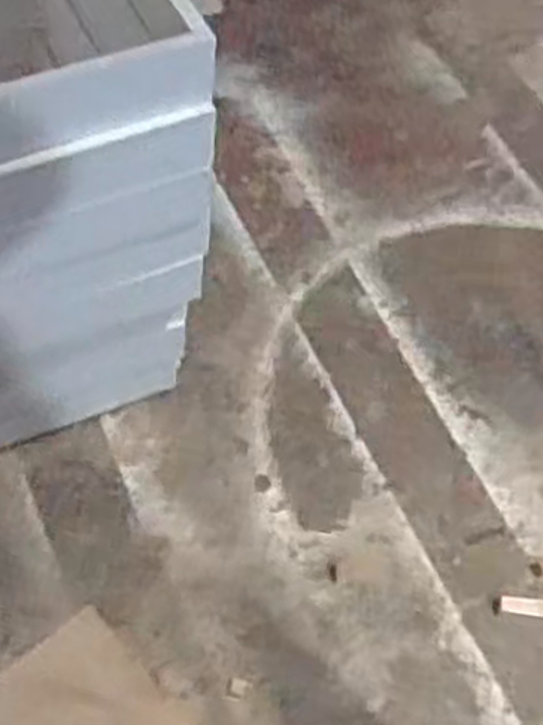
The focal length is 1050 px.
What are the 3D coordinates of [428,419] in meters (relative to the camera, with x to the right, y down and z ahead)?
(0.229, 0.085, 1.560)

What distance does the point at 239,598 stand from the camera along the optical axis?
137.7cm

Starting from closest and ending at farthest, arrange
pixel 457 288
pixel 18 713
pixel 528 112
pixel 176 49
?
1. pixel 176 49
2. pixel 18 713
3. pixel 457 288
4. pixel 528 112

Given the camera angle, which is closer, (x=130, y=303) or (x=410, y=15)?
(x=130, y=303)

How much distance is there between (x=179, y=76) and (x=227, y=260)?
2.107 feet

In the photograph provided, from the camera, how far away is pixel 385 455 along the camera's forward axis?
4.894 ft

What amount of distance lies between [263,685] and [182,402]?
0.437 metres

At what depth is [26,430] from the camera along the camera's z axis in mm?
1469

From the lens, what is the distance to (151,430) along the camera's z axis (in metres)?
1.492

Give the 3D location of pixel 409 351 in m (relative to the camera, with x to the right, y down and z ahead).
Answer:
(0.208, -0.017, 1.615)

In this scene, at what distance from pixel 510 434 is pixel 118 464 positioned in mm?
558

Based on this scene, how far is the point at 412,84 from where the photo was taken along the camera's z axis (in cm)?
196.3

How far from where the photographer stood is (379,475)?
146.8 centimetres

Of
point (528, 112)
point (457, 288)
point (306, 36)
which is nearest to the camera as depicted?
point (457, 288)

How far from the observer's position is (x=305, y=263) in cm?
170.2

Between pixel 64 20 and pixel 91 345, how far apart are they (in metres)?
0.506

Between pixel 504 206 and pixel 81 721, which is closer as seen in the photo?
pixel 81 721

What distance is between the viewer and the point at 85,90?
3.333ft

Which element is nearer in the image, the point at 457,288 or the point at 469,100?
the point at 457,288

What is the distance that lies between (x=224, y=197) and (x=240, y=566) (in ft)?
2.189

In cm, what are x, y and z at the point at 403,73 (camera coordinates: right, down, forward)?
(24.1, -53.2, 197.5)

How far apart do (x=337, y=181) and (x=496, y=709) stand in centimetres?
92.8

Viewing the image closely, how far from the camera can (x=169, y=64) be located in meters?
1.026
